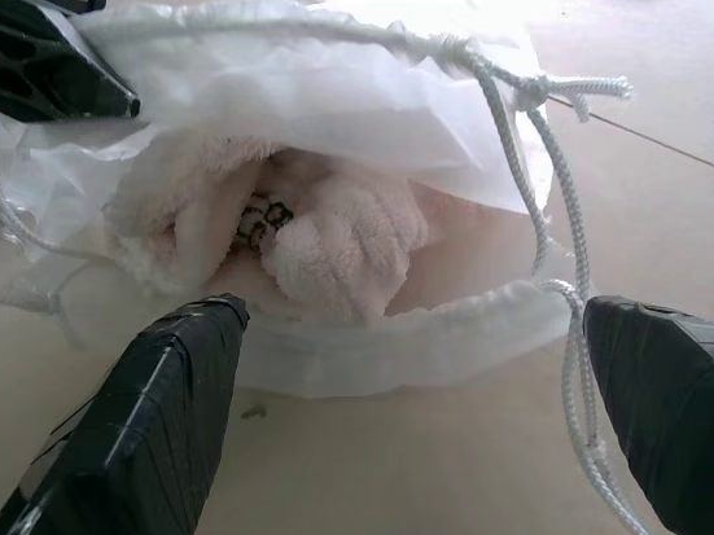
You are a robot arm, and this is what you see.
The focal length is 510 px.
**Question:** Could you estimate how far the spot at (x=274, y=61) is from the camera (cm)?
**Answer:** About 10.8 cm.

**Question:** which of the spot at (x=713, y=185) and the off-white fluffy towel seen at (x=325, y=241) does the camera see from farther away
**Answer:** The spot at (x=713, y=185).

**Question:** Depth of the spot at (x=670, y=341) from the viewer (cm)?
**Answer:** About 7.4 cm.

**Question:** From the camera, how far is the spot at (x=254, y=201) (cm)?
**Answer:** About 15.0 cm.

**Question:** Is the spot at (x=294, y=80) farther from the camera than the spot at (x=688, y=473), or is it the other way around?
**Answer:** The spot at (x=294, y=80).

